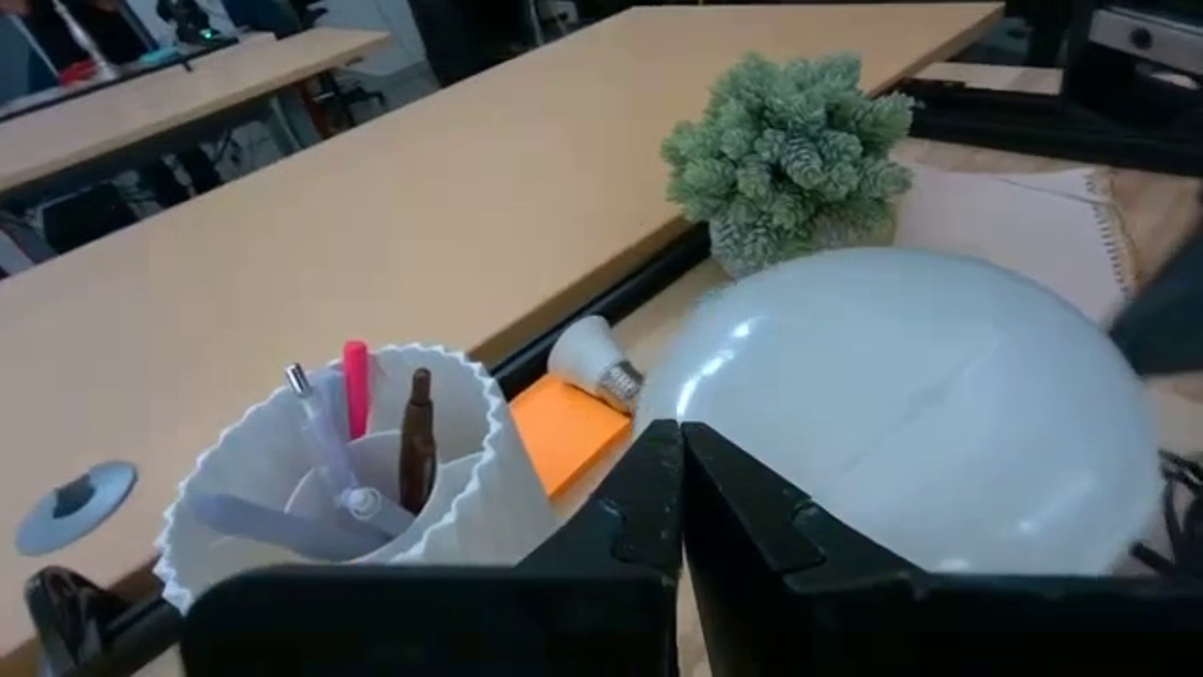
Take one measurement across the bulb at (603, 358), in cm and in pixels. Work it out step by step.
Actual size ~ 3.5 cm
Edges: (586, 390), (614, 339)
Apparent size = sqrt((614 - 586)**2 + (390 - 339)**2) = 58 px
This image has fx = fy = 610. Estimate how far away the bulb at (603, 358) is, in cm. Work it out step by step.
Distance = focal length * actual size / apparent size = 610 * 3.5 / 58 = 36.8 cm
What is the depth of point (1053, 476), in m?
0.106
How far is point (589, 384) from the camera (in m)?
0.359
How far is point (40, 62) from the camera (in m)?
2.346
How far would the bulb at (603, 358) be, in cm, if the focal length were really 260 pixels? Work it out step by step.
Distance = focal length * actual size / apparent size = 260 * 3.5 / 58 = 15.7 cm
